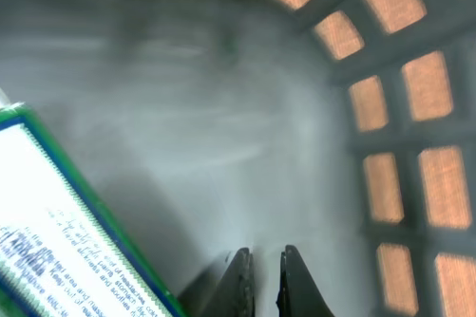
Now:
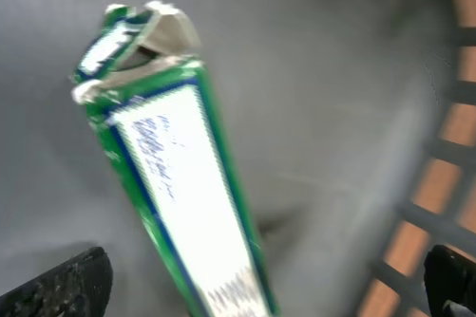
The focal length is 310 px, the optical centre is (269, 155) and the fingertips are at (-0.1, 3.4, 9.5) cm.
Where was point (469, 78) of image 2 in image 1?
[340, 54]
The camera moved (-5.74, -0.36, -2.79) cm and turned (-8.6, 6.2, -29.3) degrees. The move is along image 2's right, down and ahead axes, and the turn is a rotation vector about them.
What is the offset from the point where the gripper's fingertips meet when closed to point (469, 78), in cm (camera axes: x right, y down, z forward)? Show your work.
In image 1: (340, 54)
Lens distortion: small
With the camera's turn undone = (340, 54) rotated by (8.6, -6.2, 29.3) degrees = (362, 47)
Disparity in x = 362 - 469 = -107 px
Pixels from centre = 362 - 269 = 93 px
Depth = (focal length * move right - pixels from centre * move ahead) / disparity = (310 * (-5.74) - 93 * (-2.79)) / (-107) = (-1779.4 - (-259.47)) / (-107) = -1519.93 / (-107) = 14.2 cm
Right of the camera ~ 9.3 cm
Down from the camera ~ -3.6 cm
From the fingertips = (right, down, depth) - fingertips = (9.3, -3.6, 14.2) - (-0.1, 3.4, 9.5) = (9.4, -7.0, 4.7) cm
If I closed now, would that point be between the fingertips? no
